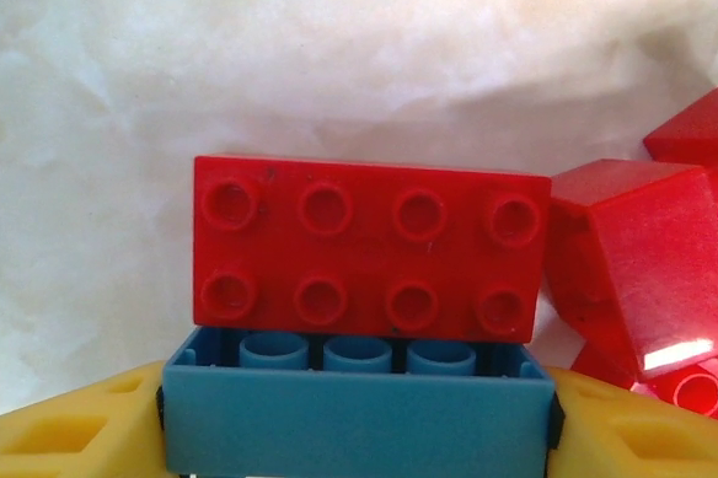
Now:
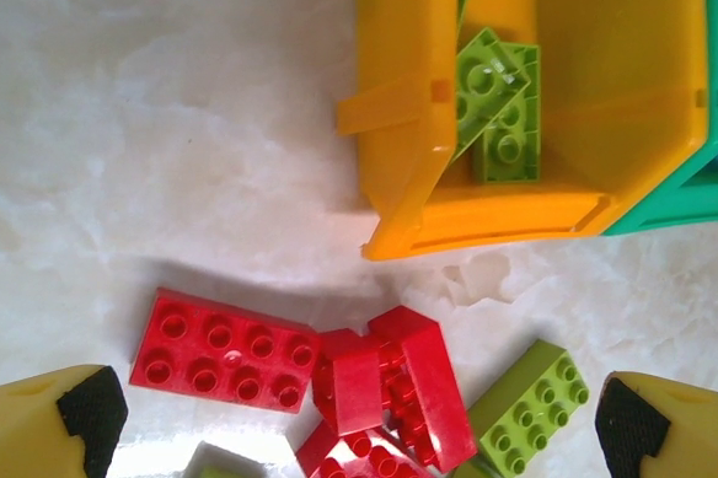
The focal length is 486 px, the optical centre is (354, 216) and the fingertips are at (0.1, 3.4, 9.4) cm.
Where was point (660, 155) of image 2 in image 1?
out of view
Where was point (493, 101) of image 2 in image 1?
out of view
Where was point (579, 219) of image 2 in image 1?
out of view
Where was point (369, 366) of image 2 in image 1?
[688, 211]
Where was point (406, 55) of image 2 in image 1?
out of view
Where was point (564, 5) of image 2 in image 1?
out of view
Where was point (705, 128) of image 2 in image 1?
out of view
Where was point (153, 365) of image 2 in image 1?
[215, 283]
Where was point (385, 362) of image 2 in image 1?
out of view
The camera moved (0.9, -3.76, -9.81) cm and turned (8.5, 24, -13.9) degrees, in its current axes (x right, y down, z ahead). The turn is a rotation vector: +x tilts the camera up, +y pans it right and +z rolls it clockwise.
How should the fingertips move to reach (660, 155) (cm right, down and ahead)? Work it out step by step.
Same point in image 1: out of view, so can't triangulate
Depth ≈ 18.6 cm
Right of the camera ≈ 11.9 cm
Down from the camera ≈ -2.4 cm
From the fingertips = (right, down, depth) - fingertips = (11.9, -2.4, 18.6) - (0.1, 3.4, 9.4) = (11.8, -5.8, 9.2) cm
If I closed now, would that point be between the fingertips? no
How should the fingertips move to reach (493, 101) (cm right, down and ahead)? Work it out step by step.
Same point in image 1: out of view, so can't triangulate
Depth ≈ 21.2 cm
Right of the camera = (x - centre x) × depth / focal length = (493 - 354) × 21.2 / 486 = 6.1 cm
Down from the camera = (y - centre y) × depth / focal length = (101 - 216) × 21.2 / 486 = -5.0 cm
From the fingertips = (right, down, depth) - fingertips = (6.1, -5.0, 21.2) - (0.1, 3.4, 9.4) = (6.0, -8.4, 11.8) cm
If I closed now, would that point be between the fingertips? no
